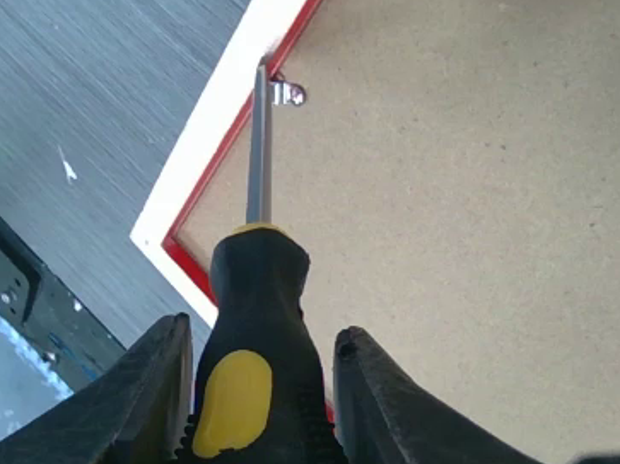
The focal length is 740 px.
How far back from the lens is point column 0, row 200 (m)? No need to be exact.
~0.46 meters
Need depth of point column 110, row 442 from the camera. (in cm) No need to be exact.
~8 centimeters
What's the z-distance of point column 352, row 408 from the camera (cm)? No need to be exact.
~10 centimeters
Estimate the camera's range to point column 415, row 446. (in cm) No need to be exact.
~8 centimeters
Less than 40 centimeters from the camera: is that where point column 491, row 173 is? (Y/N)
Y
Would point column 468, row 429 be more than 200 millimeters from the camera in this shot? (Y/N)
N
